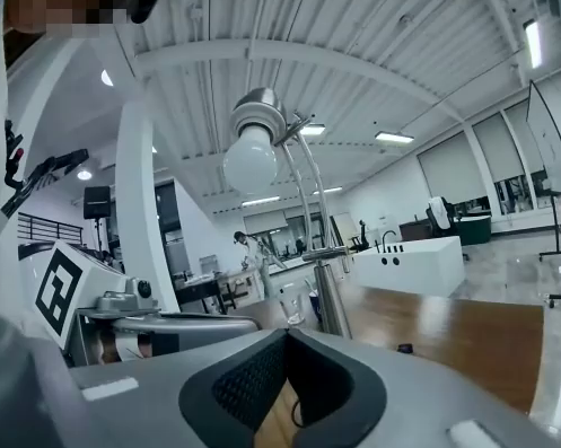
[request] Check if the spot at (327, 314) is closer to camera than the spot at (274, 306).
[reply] Yes
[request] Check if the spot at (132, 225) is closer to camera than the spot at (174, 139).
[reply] Yes
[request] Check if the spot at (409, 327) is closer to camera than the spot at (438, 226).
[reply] Yes
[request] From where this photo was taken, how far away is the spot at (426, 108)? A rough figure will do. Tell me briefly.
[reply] About 2.32 metres.
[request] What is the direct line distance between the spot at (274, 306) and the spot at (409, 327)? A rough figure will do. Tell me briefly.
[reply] About 0.57 metres apart.
